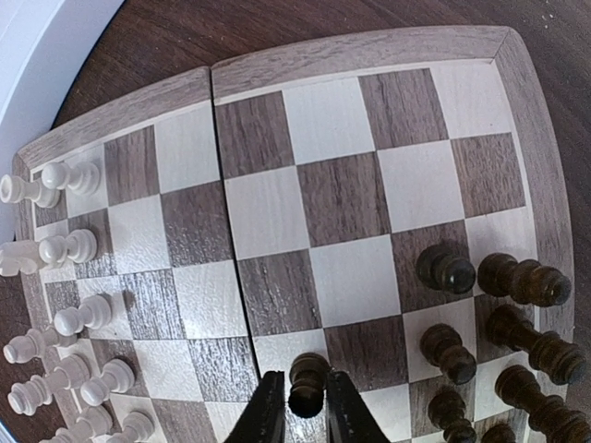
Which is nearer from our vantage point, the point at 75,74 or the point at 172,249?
the point at 172,249

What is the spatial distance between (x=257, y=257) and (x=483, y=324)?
0.094 meters

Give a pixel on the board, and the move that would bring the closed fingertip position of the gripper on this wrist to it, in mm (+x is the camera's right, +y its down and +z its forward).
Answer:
(369, 51), offset (26, -121, 19)

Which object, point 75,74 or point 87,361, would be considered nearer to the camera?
point 87,361

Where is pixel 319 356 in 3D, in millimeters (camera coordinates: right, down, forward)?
(7, 52, 112)

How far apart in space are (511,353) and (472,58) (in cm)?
12.6

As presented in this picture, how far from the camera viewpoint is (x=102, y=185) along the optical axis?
0.123 meters

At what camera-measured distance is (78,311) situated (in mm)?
107

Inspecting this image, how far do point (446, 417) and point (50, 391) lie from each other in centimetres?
17.3

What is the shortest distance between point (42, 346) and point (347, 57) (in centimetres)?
18.6

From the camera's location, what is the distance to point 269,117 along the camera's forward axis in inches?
4.51

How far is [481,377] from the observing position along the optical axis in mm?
105

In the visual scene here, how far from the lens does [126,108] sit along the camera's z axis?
122 millimetres

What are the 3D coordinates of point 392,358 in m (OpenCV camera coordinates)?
(0.036, 0.054, 0.109)

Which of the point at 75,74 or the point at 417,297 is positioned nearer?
the point at 417,297

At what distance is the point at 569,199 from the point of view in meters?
0.123

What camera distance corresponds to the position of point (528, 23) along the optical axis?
12.4 cm

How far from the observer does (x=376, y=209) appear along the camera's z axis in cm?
11.0
